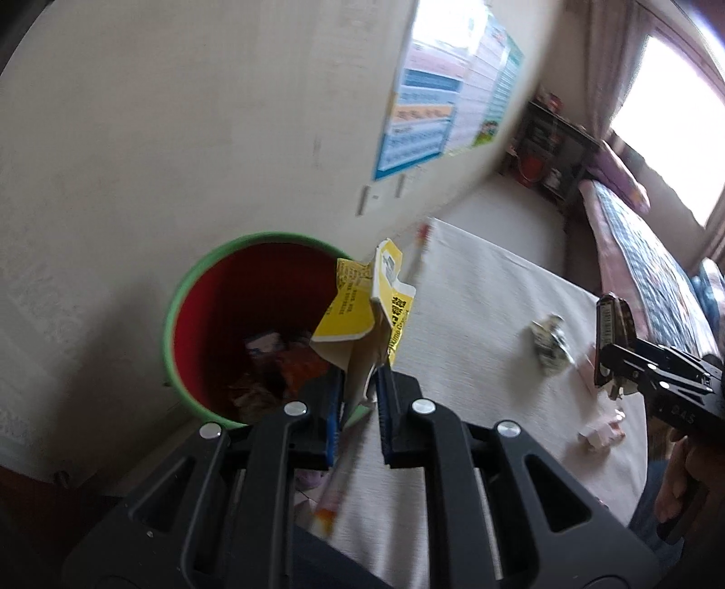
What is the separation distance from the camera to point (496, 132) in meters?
1.320

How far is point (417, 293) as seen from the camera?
0.349 metres

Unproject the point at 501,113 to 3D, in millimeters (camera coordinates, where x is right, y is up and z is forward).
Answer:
(778, 947, 1172)

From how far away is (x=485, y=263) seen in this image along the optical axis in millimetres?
427

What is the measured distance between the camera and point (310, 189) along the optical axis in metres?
0.487

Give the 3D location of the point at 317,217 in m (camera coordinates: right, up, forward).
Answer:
(-0.089, 0.141, 0.564)

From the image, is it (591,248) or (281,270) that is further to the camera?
(591,248)

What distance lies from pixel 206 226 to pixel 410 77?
1.672ft

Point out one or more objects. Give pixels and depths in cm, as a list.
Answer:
- crumpled silver wrapper [551,345]: 30.6 cm
- cloth-covered table [490,326]: 34.2 cm
- flattened yellow carton [367,313]: 10.3 cm

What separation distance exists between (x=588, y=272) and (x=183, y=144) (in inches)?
60.71

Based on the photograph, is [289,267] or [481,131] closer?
[289,267]

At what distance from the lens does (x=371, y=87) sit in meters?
0.421

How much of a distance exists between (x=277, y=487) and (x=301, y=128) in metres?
0.442

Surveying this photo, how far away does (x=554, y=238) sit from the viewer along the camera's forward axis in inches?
60.53

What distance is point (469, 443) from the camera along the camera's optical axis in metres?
0.062

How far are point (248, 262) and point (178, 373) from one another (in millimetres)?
169

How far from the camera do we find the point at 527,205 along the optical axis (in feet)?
5.729

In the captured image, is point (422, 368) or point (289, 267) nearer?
point (422, 368)
